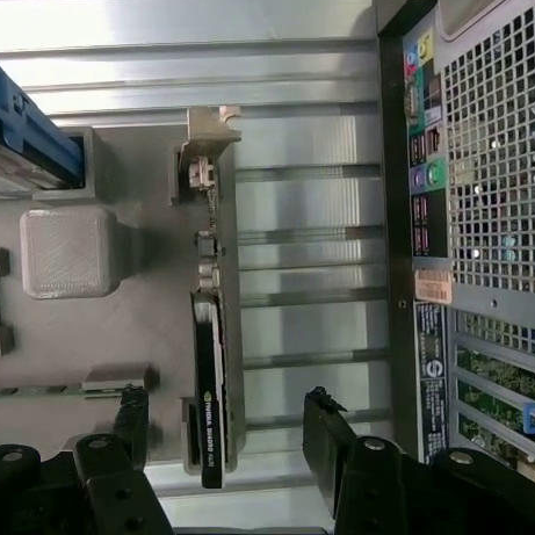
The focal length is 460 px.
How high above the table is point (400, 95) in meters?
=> It's 0.019 meters up.
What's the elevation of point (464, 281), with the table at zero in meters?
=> It's 0.067 meters up.
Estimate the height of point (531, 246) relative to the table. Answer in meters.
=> Its height is 0.114 meters.
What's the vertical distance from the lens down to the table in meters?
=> The camera is at 0.289 meters.
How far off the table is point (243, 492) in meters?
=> It's 0.000 meters up.
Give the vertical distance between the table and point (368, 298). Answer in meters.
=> It's 0.000 meters up.
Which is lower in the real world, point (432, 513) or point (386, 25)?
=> It's point (386, 25).
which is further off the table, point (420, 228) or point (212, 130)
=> It's point (212, 130).
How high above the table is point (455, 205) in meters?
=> Its height is 0.063 meters.
